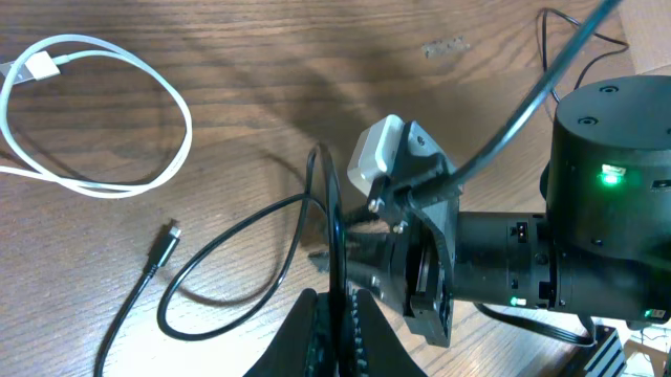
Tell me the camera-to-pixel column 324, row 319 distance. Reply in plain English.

The camera is 8.1 cm from pixel column 324, row 319.

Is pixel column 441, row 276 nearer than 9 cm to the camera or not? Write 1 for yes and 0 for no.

0

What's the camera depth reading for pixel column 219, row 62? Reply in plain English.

Its depth is about 26.4 cm.

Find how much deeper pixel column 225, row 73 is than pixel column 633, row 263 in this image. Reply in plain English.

It's 10.4 cm deeper.

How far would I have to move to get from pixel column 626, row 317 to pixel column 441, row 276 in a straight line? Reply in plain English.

roughly 9.1 cm

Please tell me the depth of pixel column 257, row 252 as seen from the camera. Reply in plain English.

26.3 cm, roughly.

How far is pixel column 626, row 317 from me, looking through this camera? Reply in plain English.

Approximately 17.0 cm.

